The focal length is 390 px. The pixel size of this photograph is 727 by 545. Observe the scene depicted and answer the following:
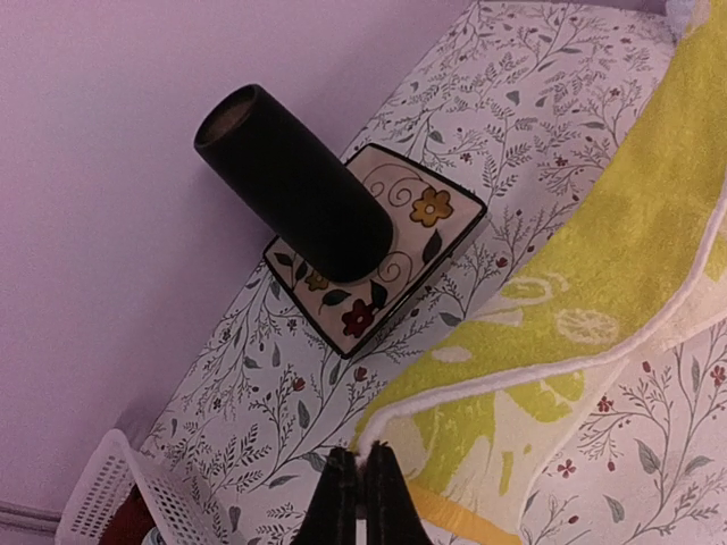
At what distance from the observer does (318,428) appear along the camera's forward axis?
36.1 centimetres

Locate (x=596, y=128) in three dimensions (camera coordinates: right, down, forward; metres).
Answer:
(0.267, -0.155, 0.362)

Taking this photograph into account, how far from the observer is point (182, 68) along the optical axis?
34.8 cm

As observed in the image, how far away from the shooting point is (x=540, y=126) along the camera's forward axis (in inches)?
15.83

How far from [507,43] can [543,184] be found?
0.962ft

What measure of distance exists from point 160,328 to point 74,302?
0.394ft

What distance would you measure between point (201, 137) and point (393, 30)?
391 mm

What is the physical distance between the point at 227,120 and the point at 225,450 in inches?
14.00

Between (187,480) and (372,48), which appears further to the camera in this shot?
(372,48)

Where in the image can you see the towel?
[613, 261]

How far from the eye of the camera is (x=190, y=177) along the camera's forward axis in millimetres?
406

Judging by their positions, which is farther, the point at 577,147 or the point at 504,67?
the point at 504,67

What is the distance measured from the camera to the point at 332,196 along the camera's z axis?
0.332m

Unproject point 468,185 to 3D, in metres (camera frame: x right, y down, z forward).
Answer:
(0.121, -0.090, 0.413)

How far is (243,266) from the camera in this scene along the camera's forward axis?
0.502m

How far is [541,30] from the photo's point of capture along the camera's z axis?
0.482 meters

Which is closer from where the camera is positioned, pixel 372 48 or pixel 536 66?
pixel 536 66

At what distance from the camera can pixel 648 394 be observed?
0.767 ft
